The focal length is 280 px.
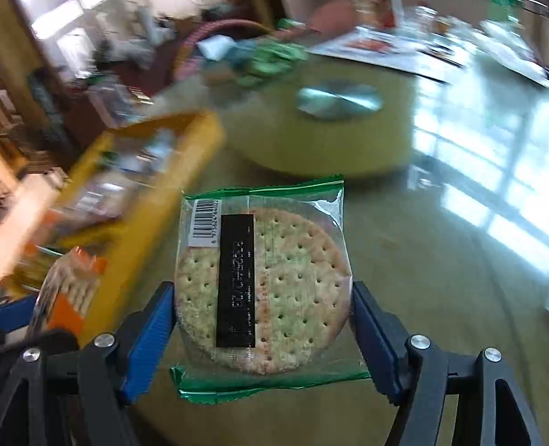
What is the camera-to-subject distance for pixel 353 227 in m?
0.248

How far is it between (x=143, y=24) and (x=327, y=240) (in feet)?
5.178

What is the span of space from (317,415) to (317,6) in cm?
211.5

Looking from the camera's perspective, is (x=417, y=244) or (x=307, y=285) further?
(x=417, y=244)

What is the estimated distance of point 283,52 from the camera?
46.5 cm

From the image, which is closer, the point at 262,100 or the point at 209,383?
the point at 209,383

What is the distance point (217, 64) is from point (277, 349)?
54.1 cm

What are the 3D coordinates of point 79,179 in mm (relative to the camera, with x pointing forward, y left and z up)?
(359, 313, 69)

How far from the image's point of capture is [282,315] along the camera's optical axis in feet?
0.324

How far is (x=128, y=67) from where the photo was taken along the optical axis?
1.106m

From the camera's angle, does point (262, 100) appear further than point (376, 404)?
Yes

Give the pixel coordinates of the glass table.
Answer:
[465,261]

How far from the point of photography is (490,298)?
0.545 feet

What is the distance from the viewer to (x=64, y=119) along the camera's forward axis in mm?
1009

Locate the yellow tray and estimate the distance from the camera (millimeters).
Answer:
(156, 212), 253 millimeters

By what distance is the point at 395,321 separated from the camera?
84mm

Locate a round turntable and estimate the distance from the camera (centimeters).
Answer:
(335, 136), 30.9 centimeters

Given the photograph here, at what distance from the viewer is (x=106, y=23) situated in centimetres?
99.2

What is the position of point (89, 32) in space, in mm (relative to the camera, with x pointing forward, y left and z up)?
(964, 984, 1024)

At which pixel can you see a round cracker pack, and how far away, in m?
(286, 279), 0.106 m

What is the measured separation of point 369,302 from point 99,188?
1.153ft
